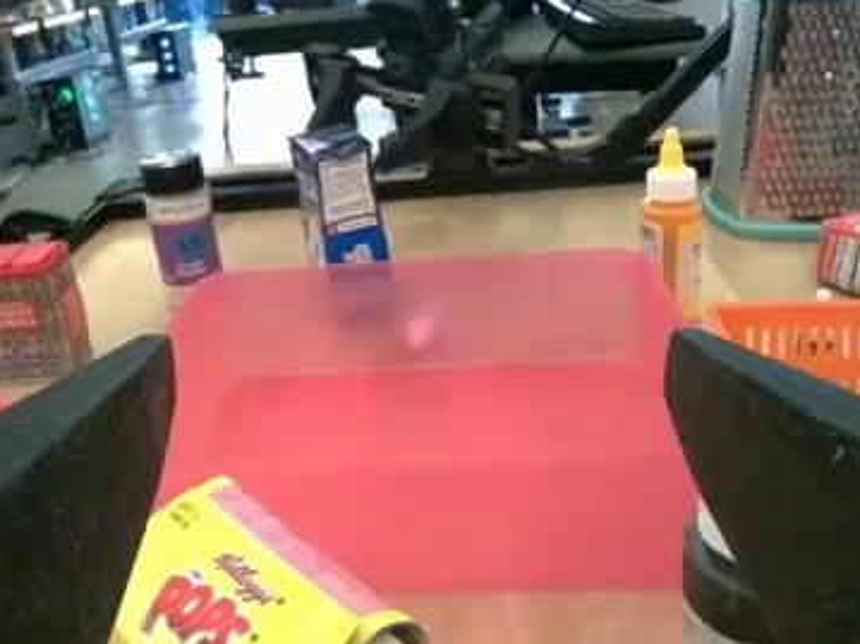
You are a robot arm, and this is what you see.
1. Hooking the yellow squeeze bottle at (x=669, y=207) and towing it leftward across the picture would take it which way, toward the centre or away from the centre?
Toward the centre
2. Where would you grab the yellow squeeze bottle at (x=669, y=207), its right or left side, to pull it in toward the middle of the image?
Left
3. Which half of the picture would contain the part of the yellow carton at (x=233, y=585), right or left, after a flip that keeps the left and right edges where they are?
Left
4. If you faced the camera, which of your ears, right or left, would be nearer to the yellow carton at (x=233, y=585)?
Right
